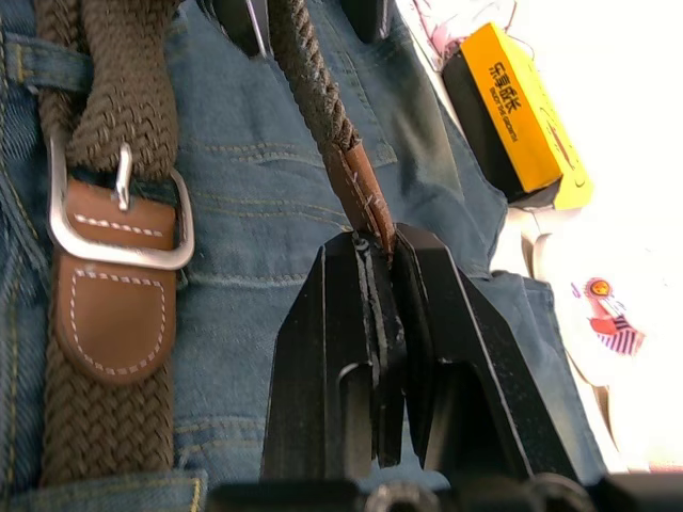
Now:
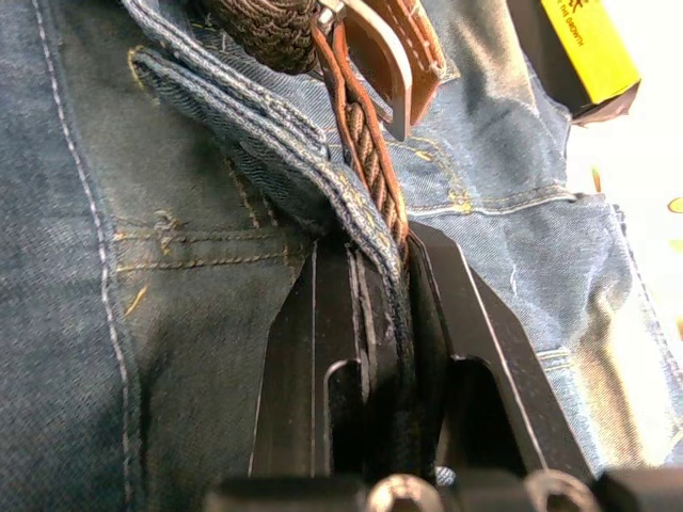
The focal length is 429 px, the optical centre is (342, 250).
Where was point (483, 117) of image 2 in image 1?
[414, 199]
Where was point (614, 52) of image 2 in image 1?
[541, 150]
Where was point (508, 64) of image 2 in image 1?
[437, 155]
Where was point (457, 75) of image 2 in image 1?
[394, 159]
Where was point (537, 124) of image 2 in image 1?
[460, 209]
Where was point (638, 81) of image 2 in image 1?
[561, 177]
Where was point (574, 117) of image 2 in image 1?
[509, 202]
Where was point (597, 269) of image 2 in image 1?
hidden
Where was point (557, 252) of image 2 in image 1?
hidden
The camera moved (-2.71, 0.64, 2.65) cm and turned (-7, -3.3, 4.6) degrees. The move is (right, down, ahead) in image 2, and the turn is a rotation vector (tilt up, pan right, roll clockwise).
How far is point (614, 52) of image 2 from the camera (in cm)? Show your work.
Same point in image 1: (541, 150)
Lens distortion: small
Corrected for the turn = (541, 150) rotated by (7, 3.3, -4.6) degrees = (569, 71)
Shift in x = 569 - 614 = -45 px
Pixels from centre = 569 - 342 = 227 px
Depth = (focal length * move right - pixels from centre * move ahead) / shift = (429 * (-2.71) - 227 * 2.65) / (-45) = (-1162.59 - 601.55) / (-45) = -1764.14 / (-45) = 39.2 cm
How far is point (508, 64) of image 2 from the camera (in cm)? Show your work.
Same point in image 1: (437, 155)
Lens distortion: small
Corrected for the turn = (437, 155) rotated by (7, 3.3, -4.6) degrees = (457, 88)
Shift in x = 457 - 508 = -51 px
Pixels from centre = 457 - 342 = 115 px
Depth = (focal length * move right - pixels from centre * move ahead) / shift = (429 * (-2.71) - 115 * 2.65) / (-51) = (-1162.59 - 304.75) / (-51) = -1467.34 / (-51) = 28.8 cm
